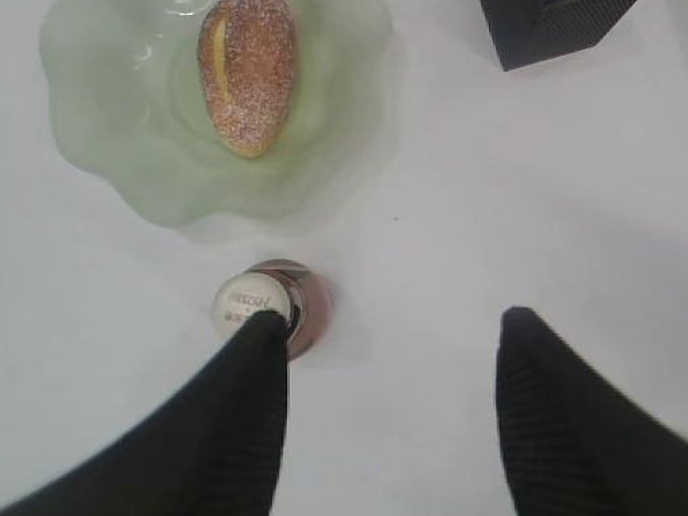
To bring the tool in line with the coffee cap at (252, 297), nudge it left.
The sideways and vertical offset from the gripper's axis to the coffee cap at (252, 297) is 5.7 centimeters to the left and 7.4 centimeters down.
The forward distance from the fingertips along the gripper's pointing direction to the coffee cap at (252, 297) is 14.4 centimeters.
